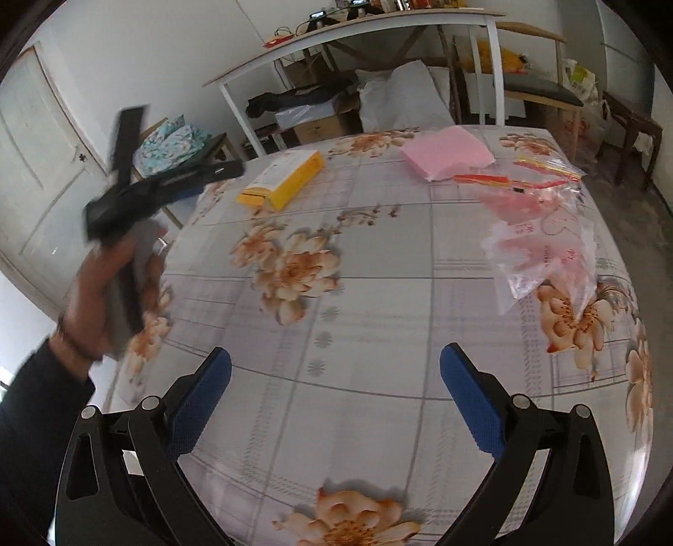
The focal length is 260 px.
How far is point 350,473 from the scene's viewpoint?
0.137 metres

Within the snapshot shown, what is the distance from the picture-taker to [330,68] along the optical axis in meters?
1.502

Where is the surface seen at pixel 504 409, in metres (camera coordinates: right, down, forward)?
(0.053, 0.041, 0.060)

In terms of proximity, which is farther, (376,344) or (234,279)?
(234,279)

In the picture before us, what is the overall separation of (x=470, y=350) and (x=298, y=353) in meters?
0.134

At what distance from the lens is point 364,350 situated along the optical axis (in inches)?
7.50

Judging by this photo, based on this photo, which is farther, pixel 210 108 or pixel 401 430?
pixel 210 108

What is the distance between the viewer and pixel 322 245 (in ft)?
0.896

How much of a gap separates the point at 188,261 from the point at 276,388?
255mm

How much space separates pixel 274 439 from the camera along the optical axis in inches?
6.51

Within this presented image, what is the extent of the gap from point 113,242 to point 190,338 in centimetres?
14.0

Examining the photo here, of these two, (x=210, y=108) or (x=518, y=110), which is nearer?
(x=518, y=110)

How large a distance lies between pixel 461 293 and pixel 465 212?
9.9 centimetres

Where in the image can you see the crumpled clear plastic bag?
[542,248]

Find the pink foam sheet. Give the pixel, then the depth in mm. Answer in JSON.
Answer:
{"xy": [446, 157], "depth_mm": 264}

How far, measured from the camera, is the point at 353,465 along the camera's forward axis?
14.0 centimetres

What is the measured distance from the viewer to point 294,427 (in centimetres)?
16.8

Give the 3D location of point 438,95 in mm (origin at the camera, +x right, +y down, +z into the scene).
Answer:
(552, -972, 1053)

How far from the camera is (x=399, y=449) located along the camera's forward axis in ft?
0.456
